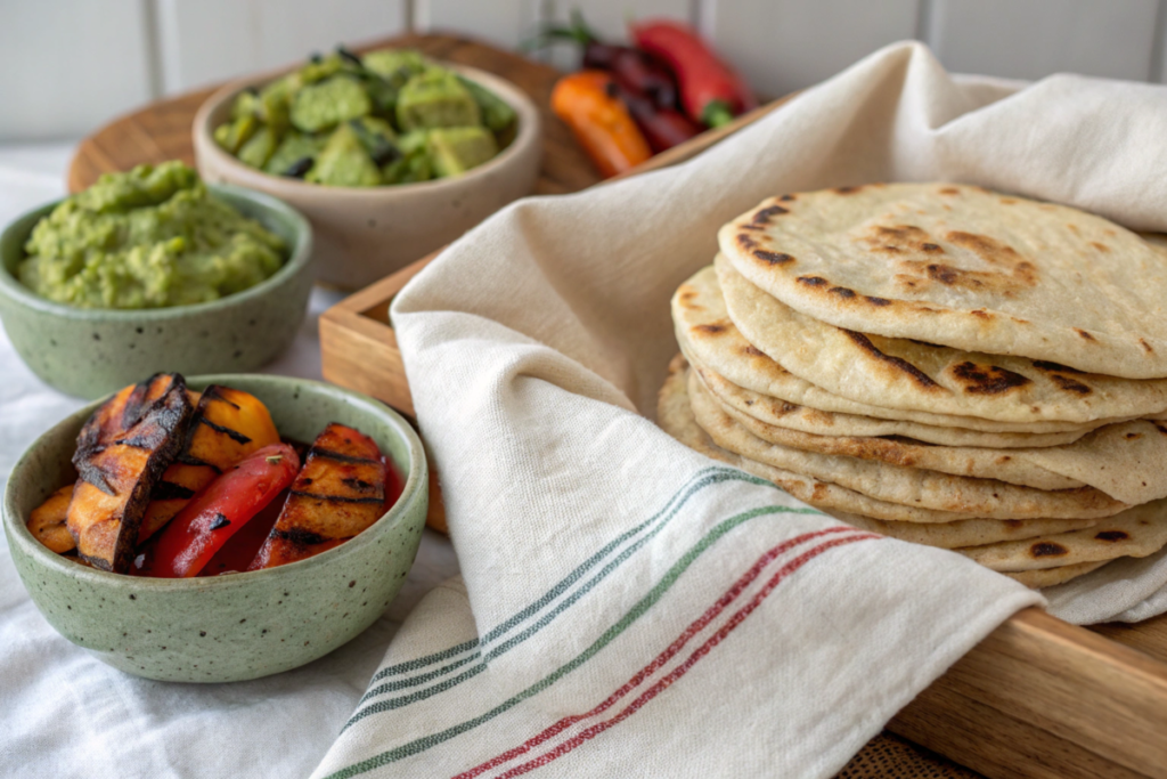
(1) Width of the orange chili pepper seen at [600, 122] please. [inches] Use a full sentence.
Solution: The orange chili pepper seen at [600, 122] has a width of 1.2 in.
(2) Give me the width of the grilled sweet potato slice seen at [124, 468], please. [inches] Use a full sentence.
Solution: A gripper closing on the grilled sweet potato slice seen at [124, 468] needs an opening of about 1.0 in.
